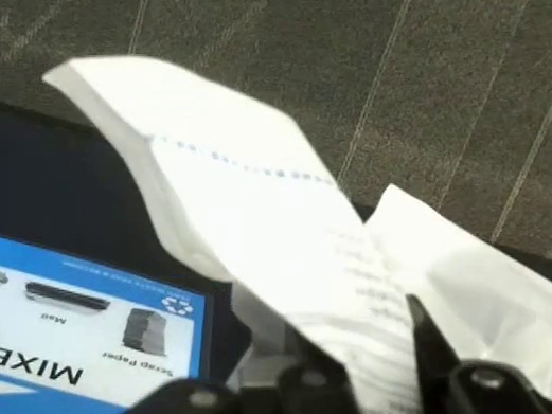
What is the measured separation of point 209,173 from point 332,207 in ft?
0.09

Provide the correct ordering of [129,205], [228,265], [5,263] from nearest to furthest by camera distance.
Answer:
[228,265] → [5,263] → [129,205]

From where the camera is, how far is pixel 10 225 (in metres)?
0.62

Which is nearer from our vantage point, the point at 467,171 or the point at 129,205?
the point at 129,205

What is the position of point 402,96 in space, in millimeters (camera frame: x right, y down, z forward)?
(159, -140, 1016)

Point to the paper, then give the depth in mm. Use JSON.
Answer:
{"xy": [266, 179], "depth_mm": 162}

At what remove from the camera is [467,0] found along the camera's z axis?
38.65 inches

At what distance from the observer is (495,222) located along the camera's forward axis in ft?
3.53

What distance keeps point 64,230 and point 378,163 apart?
0.51 m

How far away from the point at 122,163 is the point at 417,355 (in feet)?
2.51

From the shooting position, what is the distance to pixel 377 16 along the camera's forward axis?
982 millimetres

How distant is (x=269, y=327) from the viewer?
156mm

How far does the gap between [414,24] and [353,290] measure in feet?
2.90

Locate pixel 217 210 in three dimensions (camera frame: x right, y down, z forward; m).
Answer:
(-0.012, 0.001, 0.152)

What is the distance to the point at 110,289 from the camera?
569 millimetres

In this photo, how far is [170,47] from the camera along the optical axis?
3.212 feet

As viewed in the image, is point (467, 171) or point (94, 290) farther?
point (467, 171)

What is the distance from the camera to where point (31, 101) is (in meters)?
0.99
